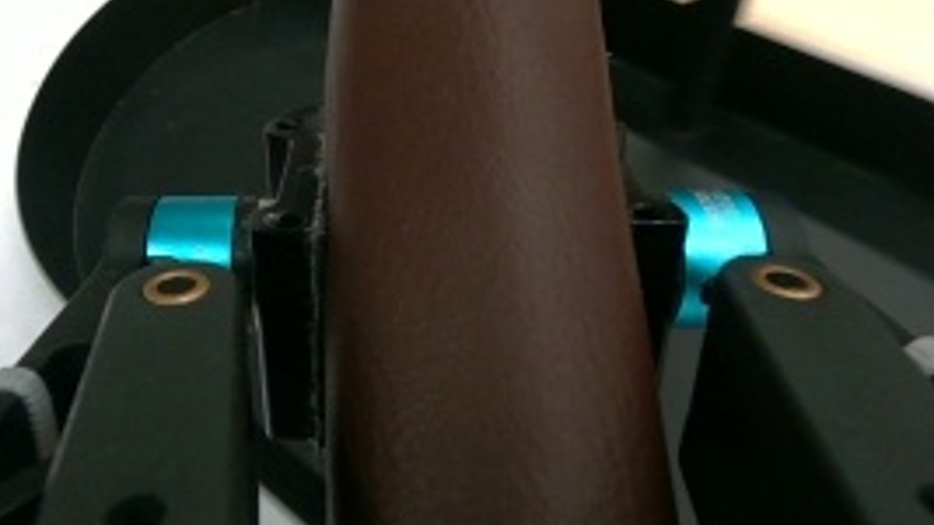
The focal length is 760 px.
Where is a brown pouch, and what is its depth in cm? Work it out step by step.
Position in the image: (477, 176)
Endpoints: (327, 214), (627, 207)
Span in pixels = √((627 - 327)² + (214 - 207)²) = 300 px
Actual span ≈ 3.2 cm
Depth = focal length · actual span / span in pixels = 760 · 3.2 / 300 = 8.1 cm
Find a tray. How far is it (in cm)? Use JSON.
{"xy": [145, 106], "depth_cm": 23.3}
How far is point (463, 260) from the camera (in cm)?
7.3
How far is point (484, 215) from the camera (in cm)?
7.4
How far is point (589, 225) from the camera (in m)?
0.075
